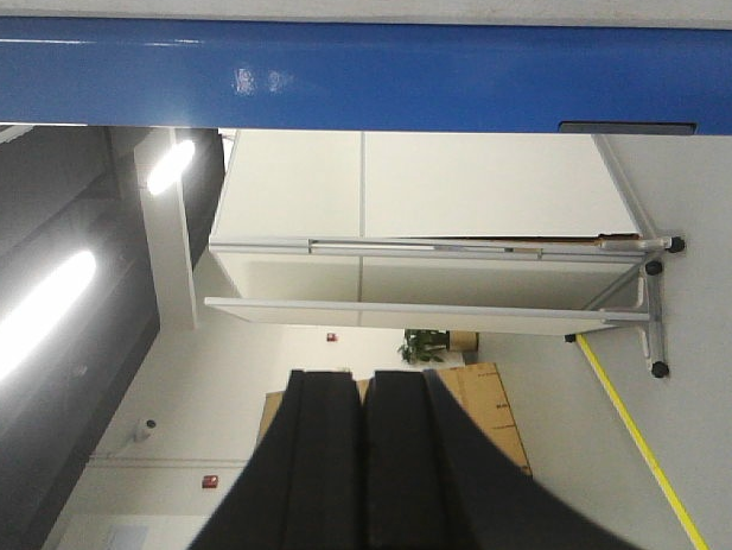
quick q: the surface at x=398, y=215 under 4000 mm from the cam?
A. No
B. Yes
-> B. Yes
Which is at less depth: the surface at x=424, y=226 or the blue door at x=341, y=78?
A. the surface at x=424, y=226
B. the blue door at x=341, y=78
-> B. the blue door at x=341, y=78
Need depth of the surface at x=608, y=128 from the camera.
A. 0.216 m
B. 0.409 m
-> B. 0.409 m
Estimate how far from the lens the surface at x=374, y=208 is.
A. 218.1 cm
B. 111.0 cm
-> A. 218.1 cm
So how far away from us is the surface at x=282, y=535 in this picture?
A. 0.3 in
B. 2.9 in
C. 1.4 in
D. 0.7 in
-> B. 2.9 in
